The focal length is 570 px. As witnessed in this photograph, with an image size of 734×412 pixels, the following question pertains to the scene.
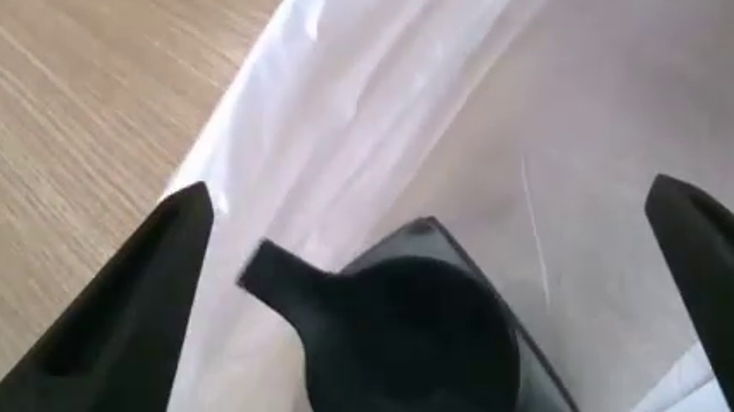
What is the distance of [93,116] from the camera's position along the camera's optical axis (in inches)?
11.68

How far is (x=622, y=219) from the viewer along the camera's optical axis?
204 mm

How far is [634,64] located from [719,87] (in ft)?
0.11

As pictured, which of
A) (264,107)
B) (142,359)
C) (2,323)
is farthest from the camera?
(2,323)

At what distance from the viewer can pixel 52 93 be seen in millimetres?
311

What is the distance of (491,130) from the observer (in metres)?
0.20

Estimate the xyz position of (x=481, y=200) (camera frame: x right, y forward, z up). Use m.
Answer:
(0.042, 0.207, 0.002)

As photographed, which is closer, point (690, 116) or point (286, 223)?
point (286, 223)

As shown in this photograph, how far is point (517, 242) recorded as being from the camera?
20.8 centimetres

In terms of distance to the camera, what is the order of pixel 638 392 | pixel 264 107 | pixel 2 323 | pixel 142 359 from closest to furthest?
pixel 142 359 < pixel 264 107 < pixel 638 392 < pixel 2 323

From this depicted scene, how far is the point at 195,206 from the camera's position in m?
0.11

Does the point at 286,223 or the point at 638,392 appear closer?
the point at 286,223

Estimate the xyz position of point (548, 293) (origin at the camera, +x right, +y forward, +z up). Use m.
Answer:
(0.066, 0.202, -0.032)

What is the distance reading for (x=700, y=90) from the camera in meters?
0.21

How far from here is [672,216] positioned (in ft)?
0.35

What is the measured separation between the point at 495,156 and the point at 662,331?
8.4cm

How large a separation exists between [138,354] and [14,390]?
1.7 centimetres

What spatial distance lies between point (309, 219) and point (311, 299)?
0.229ft

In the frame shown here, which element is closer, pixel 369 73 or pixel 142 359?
pixel 142 359

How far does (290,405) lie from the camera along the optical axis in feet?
0.63

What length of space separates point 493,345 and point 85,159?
26.6 cm

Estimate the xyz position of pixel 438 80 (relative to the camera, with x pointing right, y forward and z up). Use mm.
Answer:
(21, 166, 37)
